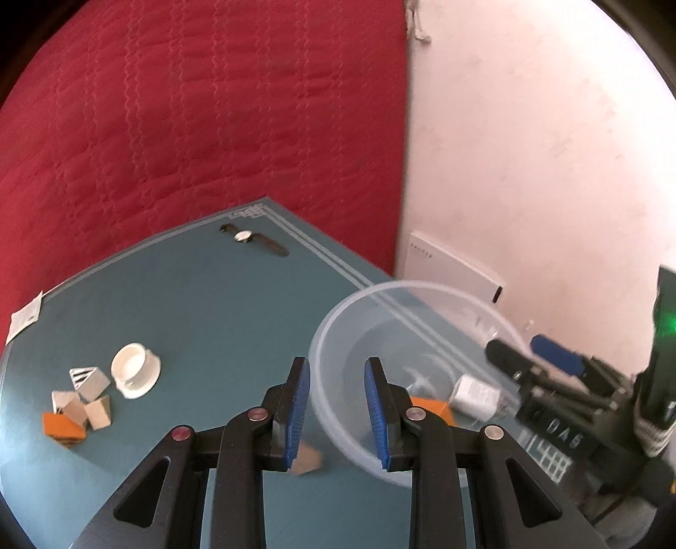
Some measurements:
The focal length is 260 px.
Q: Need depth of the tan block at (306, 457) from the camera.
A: 17.9 cm.
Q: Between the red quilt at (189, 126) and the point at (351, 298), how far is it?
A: 50.2 cm.
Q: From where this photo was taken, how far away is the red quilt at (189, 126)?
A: 39.5 cm.
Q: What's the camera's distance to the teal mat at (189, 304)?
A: 30.9 cm.
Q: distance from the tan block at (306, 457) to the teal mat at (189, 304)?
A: 24.8 cm.
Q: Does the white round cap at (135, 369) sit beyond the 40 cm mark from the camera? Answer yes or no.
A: No.
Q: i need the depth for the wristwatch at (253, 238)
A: 43.1 cm.
